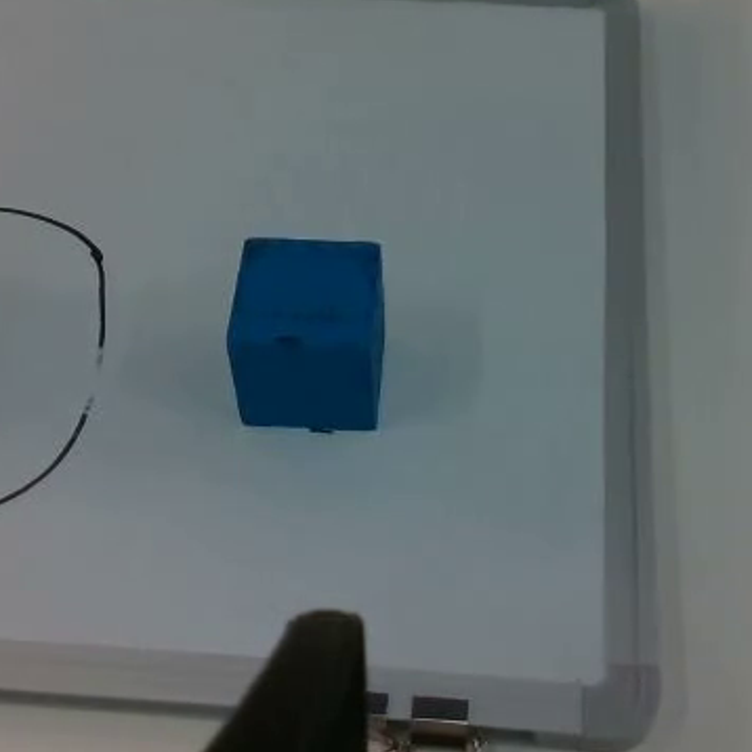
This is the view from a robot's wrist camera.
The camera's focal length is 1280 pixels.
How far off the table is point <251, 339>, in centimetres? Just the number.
5.9
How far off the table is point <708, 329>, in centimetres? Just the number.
0.0
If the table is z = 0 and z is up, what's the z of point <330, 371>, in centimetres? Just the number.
4.4
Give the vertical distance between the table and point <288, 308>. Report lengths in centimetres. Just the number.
6.0
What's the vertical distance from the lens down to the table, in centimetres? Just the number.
37.9
